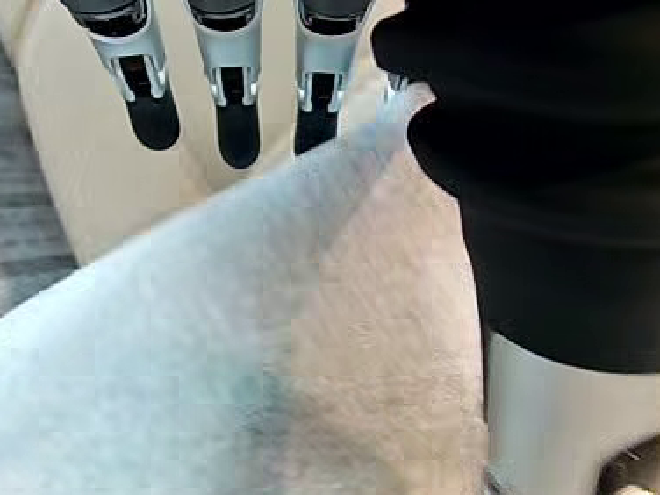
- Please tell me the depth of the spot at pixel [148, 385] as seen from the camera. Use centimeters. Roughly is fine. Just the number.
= 11
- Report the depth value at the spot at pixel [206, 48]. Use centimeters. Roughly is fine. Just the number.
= 15
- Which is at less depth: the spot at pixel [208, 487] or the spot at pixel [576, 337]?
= spot at pixel [576, 337]
